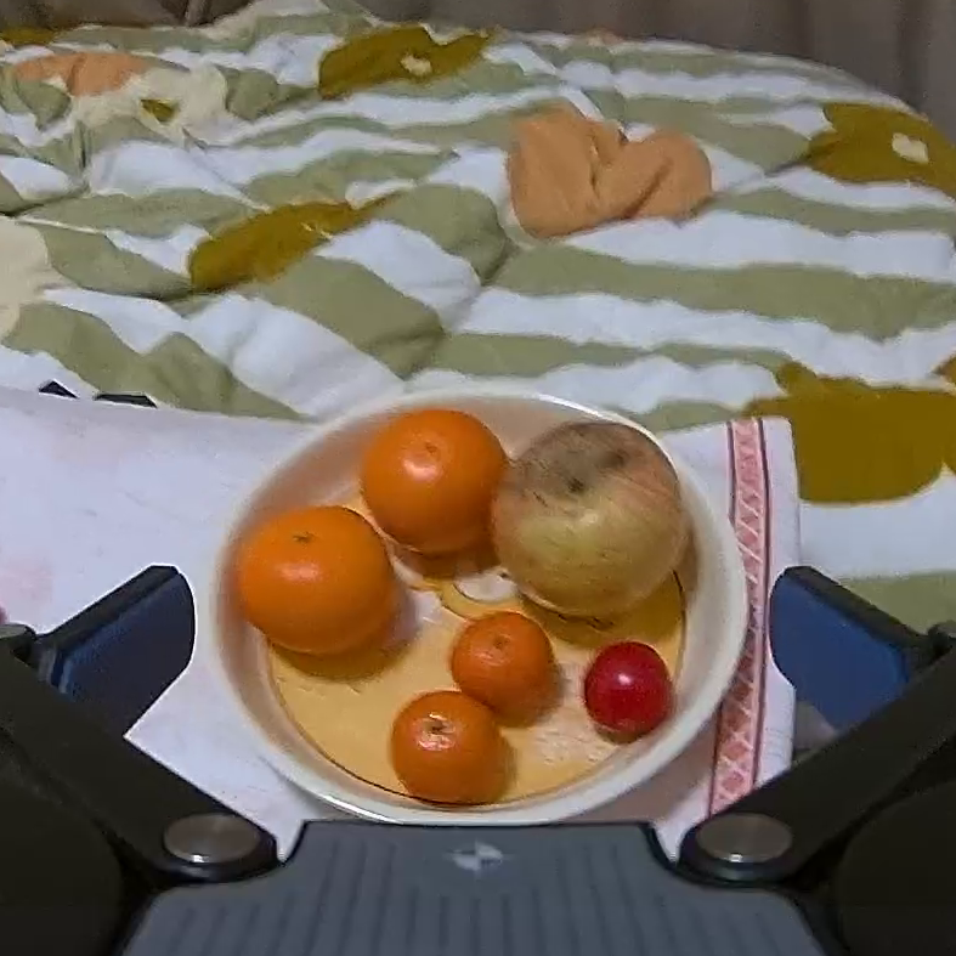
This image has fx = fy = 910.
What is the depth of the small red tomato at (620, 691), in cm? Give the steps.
Real size ~ 2.9 cm
Endpoints: (585, 701), (670, 679)
Size in the image = sqrt((670 - 585)**2 + (701 - 679)**2) = 88 px
Distance = focal length * real size / size in the image = 910 * 2.9 / 88 = 30.0 cm
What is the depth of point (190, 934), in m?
0.046
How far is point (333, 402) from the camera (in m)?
0.701
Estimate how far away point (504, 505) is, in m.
0.317
